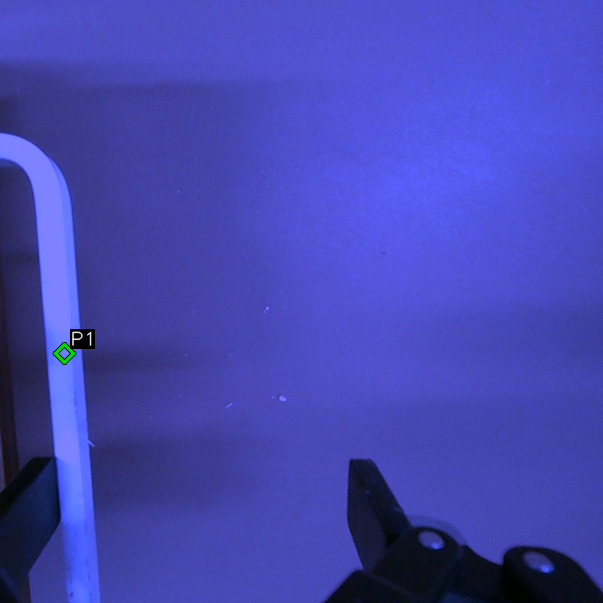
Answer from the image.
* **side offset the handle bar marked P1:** left: 0.039 m
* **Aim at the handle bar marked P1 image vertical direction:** up
